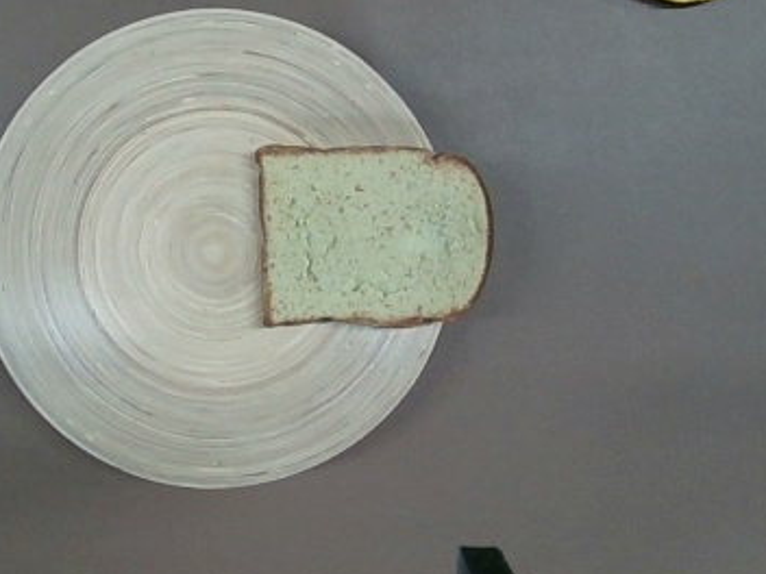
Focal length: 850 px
Someone sees this photo directly on a screen. Which half, left or right, should they look at to find the part of the plate at <116, 238>?
left
Where should a highlight box go to cover the plate at <116, 238>, left or right?
left
